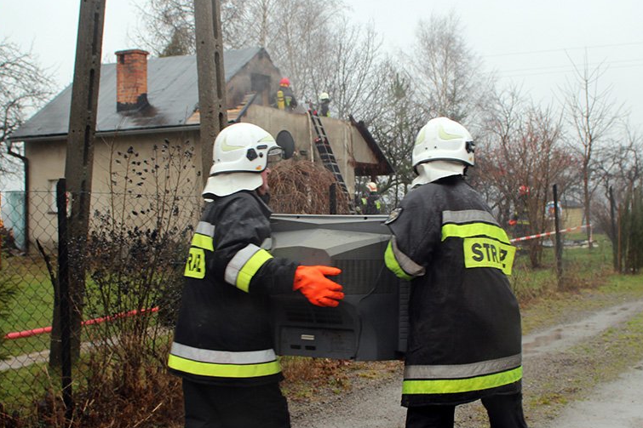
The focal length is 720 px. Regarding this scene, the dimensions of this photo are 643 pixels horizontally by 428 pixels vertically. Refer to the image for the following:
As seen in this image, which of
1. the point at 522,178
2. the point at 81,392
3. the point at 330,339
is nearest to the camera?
the point at 330,339

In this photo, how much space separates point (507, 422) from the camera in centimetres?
334

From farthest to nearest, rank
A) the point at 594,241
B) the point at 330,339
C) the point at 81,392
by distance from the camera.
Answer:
the point at 594,241 > the point at 81,392 > the point at 330,339

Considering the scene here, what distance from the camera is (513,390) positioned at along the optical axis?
10.9 feet

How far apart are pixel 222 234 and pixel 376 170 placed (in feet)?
65.6

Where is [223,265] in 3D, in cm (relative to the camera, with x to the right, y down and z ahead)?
(-42, 22, 315)

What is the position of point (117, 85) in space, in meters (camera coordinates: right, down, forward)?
(-5.57, -3.52, 19.87)

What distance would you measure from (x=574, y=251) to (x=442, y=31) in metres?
17.7

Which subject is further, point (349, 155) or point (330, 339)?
point (349, 155)

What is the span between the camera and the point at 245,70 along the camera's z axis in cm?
1981

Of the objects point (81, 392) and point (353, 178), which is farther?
point (353, 178)

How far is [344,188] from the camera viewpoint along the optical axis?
37.2ft

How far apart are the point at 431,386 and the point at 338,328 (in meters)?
0.48

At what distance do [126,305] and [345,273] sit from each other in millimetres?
2573

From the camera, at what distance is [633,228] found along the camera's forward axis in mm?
14379

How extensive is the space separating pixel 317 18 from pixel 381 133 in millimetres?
6983

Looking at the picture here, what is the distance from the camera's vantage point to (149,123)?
18.4 meters

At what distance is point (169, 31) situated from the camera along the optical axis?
32480 mm

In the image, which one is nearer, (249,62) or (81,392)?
(81,392)

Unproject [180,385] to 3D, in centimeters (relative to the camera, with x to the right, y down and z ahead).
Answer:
(-105, 128, 543)

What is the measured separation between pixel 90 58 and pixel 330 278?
4.00 meters

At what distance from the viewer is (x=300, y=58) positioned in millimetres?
27570

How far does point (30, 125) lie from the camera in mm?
21834
